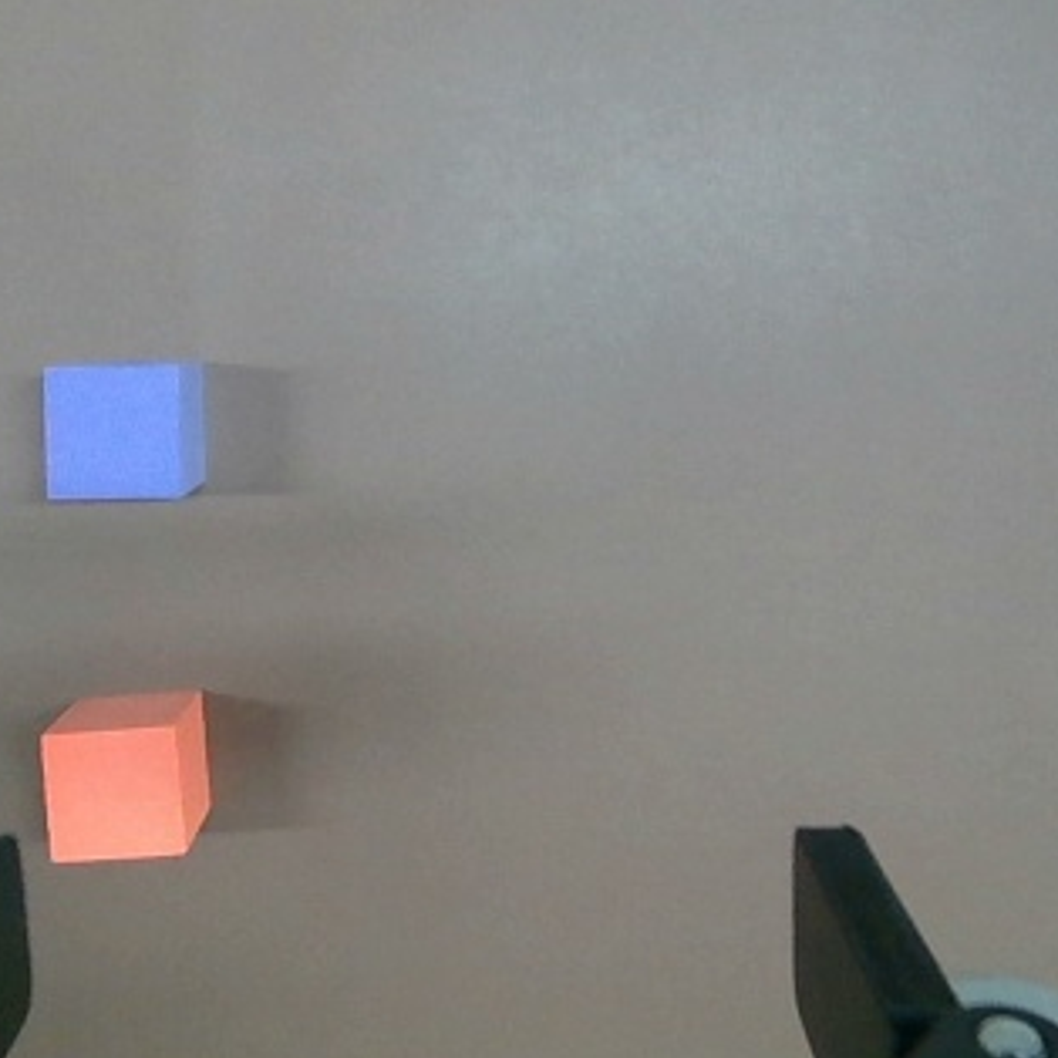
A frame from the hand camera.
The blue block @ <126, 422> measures 2.7 inches across.
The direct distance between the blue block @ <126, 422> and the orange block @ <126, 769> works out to 6.2 inches.
